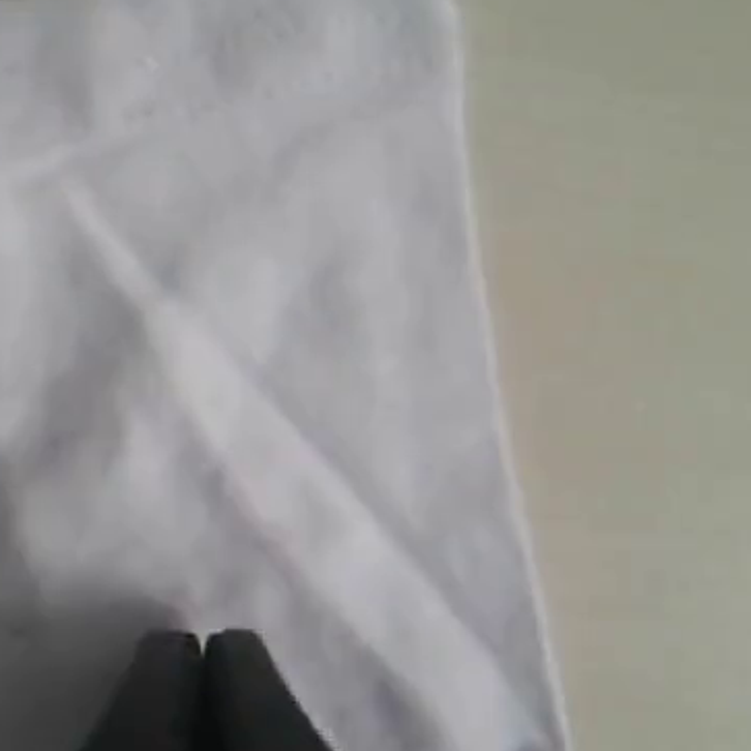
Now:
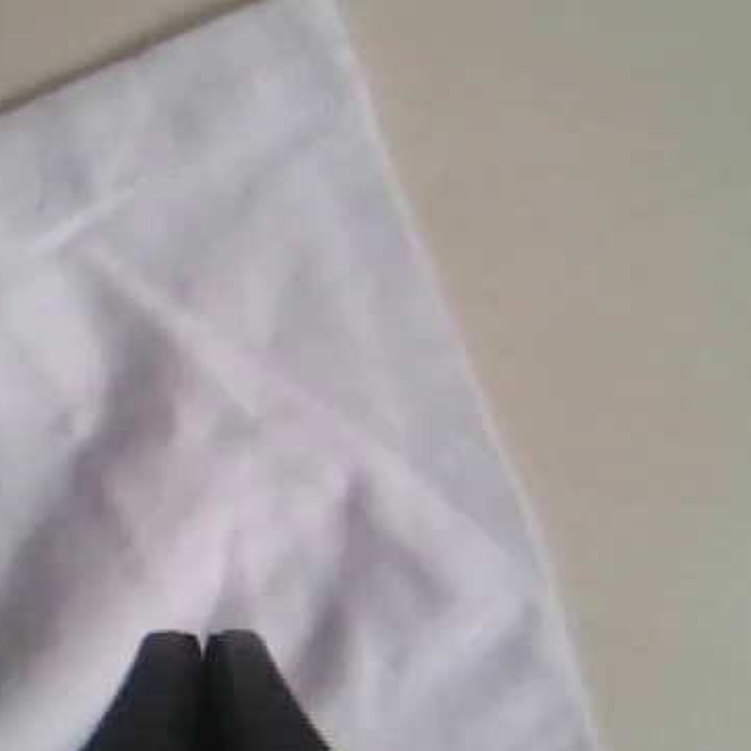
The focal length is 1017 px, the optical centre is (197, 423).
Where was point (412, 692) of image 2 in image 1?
[413, 329]
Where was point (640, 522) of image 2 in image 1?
[685, 113]
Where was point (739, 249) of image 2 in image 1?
out of view
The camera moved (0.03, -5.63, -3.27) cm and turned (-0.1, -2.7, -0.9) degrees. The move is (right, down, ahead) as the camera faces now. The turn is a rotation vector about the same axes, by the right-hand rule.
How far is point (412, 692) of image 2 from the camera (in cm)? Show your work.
Same point in image 1: (413, 329)
Lens distortion: small
Without the rotation = (413, 329) rotated by (0.1, 2.7, 0.9) degrees = (465, 330)
Shift in y = 330 − 692 = -362 px
Pixels from centre = 330 − 423 = -93 px
Depth = (focal length × move down − pixels from centre × move ahead) / shift = (1017 × (-5.63) − (-93) × (-3.27)) / (-362) = (-5725.71 − 304.11) / (-362) = -6029.82 / (-362) = 16.7 cm
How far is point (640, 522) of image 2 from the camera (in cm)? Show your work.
Same point in image 1: (685, 113)
Lens distortion: small
Without the rotation = (685, 113) rotated by (0.1, 2.7, 0.9) degrees = (751, 112)
Shift in y = 112 − 522 = -410 px
Pixels from centre = 112 − 423 = -311 px
Depth = (focal length × move down − pixels from centre × move ahead) / shift = (1017 × (-5.63) − (-311) × (-3.27)) / (-410) = (-5725.71 − 1016.97) / (-410) = -6742.68 / (-410) = 16.4 cm
